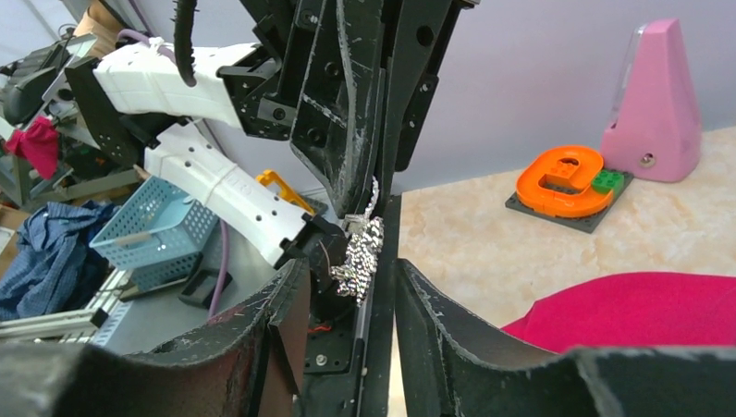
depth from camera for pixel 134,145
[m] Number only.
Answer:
0.431
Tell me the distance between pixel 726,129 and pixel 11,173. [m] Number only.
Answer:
3.560
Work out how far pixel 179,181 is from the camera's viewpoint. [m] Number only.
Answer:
0.453
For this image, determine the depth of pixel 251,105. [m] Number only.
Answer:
0.305
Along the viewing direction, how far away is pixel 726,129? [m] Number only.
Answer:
0.594
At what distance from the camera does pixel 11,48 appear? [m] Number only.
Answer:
2.719
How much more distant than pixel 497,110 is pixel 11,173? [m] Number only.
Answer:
1.936
